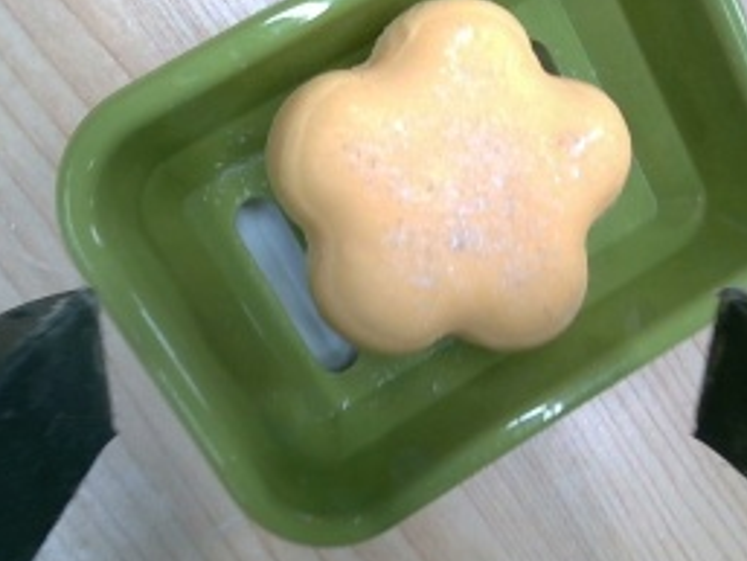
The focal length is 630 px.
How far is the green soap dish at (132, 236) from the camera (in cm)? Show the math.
True size ≈ 11.8 cm
Edges: (153, 374), (736, 1)
Size in pixels = √((736 - 153)² + (374 - 1)²) = 692 px
Depth = focal length × true size / size in pixels = 630 × 11.8 / 692 = 10.7 cm
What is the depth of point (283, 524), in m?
0.108
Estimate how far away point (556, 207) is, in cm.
9.2
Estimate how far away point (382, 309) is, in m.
0.088
